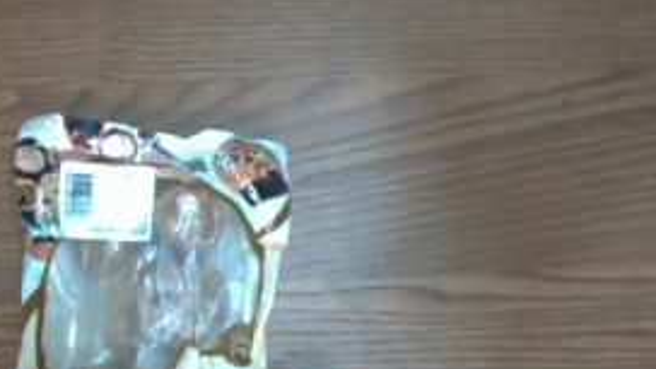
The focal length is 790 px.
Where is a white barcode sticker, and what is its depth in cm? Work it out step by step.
Position in the image: (104, 189)
Edge pixels: (58, 199), (152, 204)
Span in pixels = sqrt((152 - 58)^2 + (204 - 199)^2) = 94 px
Actual span: about 4.9 cm
Distance from the camera = focal length * actual span / span in pixels = 790 * 4.9 / 94 = 41.2 cm
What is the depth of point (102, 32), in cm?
45.6
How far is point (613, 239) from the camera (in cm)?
46.2
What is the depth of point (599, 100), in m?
0.474
